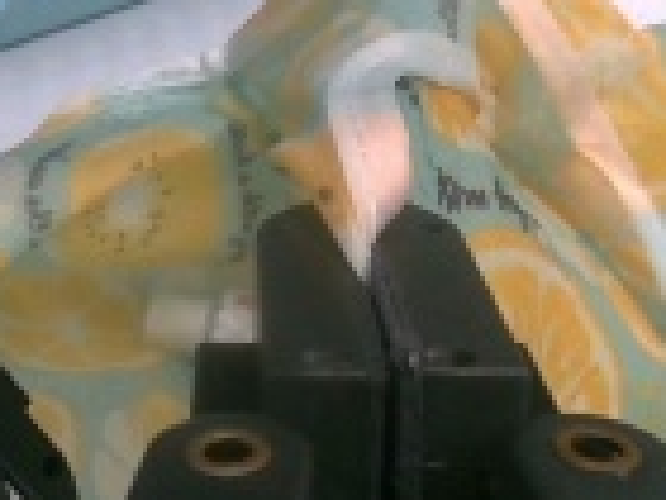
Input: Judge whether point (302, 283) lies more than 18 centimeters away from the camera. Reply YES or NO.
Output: NO
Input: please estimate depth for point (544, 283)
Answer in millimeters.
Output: 146 millimeters
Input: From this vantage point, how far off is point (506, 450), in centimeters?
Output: 7.4 centimeters
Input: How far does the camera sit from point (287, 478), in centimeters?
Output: 6.8 centimeters
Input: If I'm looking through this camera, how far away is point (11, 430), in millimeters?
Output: 144 millimeters
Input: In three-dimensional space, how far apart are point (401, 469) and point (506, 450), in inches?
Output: 0.4 inches
